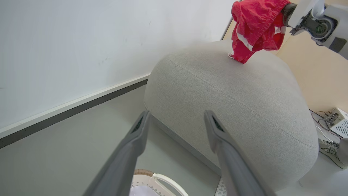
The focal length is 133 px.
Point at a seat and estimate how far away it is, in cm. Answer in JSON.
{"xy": [231, 108], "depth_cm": 35.9}
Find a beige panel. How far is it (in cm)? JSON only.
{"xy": [321, 76], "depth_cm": 116.5}
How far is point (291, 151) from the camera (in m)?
0.32
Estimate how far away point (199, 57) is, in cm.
44.7
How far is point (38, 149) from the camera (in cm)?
39.9
